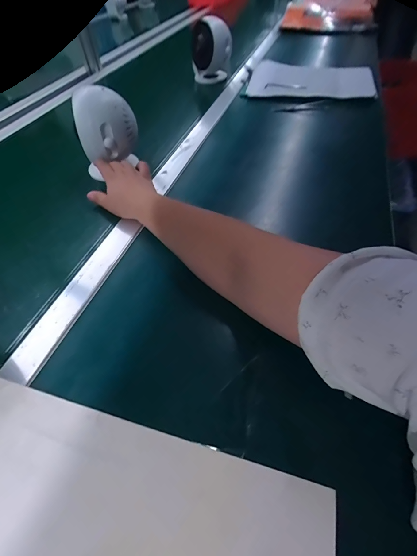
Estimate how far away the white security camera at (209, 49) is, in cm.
75.3
